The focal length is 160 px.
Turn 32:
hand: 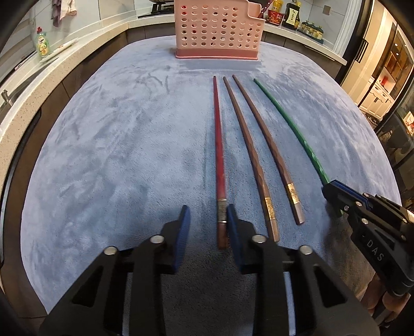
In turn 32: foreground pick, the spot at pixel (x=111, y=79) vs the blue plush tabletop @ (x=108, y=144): The blue plush tabletop @ (x=108, y=144).
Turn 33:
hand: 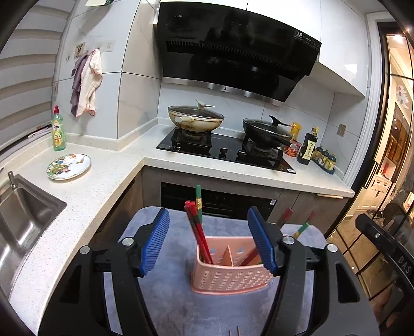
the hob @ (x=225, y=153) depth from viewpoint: 80.8 cm.
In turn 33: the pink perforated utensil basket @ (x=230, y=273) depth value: 22.4 cm.
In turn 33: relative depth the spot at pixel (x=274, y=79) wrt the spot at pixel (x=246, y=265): 58.5 cm.
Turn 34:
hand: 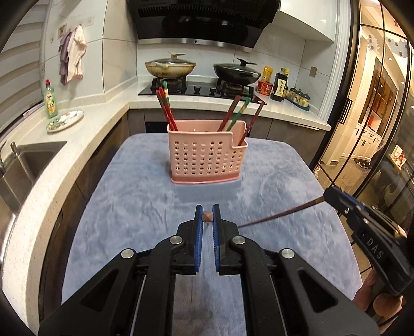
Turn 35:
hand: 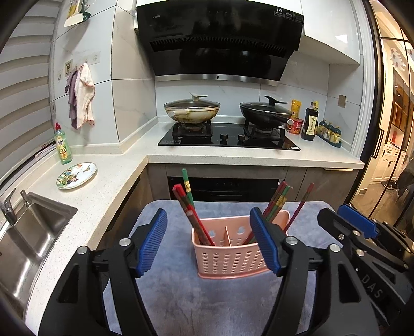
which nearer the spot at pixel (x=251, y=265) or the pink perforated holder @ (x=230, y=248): The pink perforated holder @ (x=230, y=248).
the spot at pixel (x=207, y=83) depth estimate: 104.6 cm.
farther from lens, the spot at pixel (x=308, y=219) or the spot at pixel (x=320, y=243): The spot at pixel (x=308, y=219).
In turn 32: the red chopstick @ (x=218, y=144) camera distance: 15.7 cm.
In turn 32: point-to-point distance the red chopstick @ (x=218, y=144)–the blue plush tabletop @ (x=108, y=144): 12.2 cm.
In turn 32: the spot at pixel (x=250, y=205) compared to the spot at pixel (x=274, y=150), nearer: The spot at pixel (x=250, y=205).
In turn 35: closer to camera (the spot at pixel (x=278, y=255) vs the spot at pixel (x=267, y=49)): The spot at pixel (x=278, y=255).
